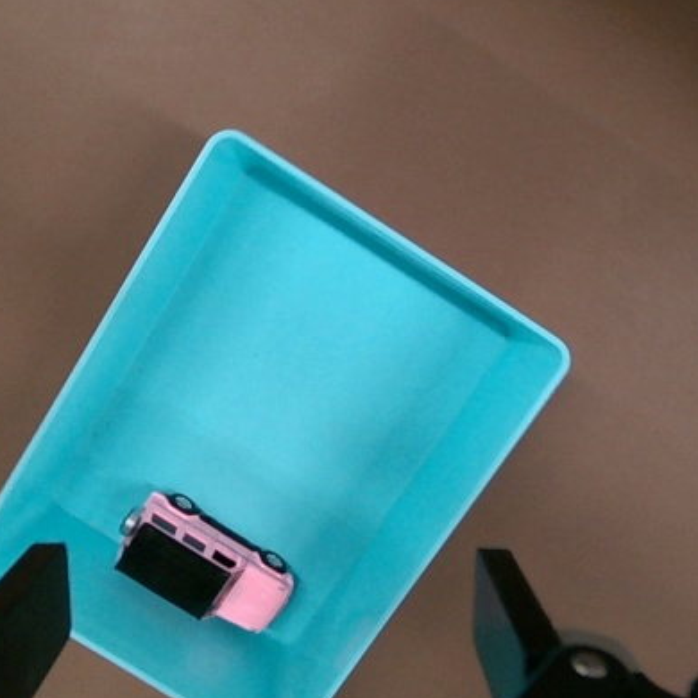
Planning a pinch grasp on the pink jeep toy: how wide is it in millimeters? No need to be exact.
=> 60
What's the camera depth reading for the turquoise bin in millimeters? No need to be exact.
=> 488
Along its longest axis, how long is the pink jeep toy in millimeters? No need to be exact.
=> 127
If I'm looking through this camera, how far away is the pink jeep toy in millimeters? No need to be exact.
=> 468
